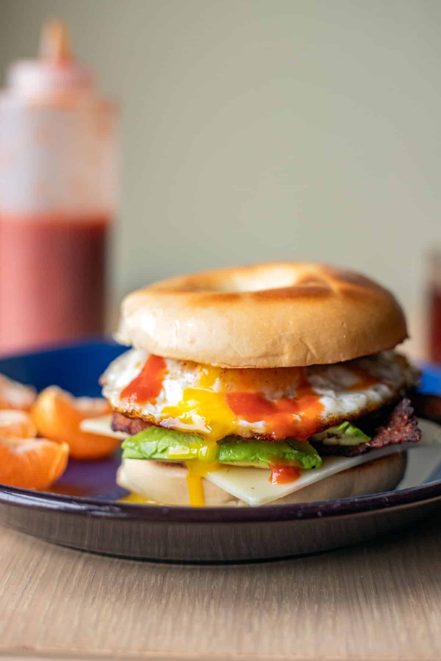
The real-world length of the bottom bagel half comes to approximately 10 cm.
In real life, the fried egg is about 11 cm long.
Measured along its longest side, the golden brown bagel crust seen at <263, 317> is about 10 cm.
